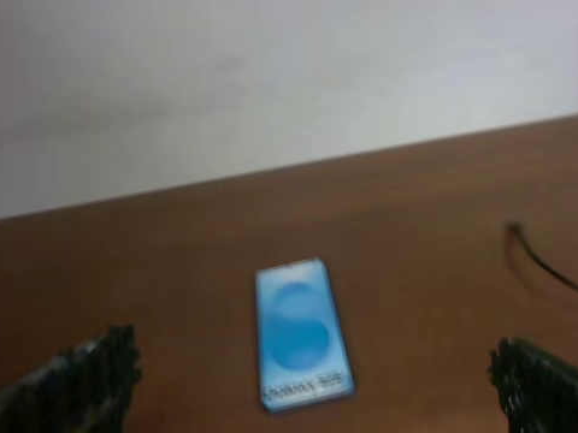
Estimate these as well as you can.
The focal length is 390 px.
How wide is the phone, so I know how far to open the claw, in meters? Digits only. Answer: 0.075
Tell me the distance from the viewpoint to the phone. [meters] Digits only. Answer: 0.323
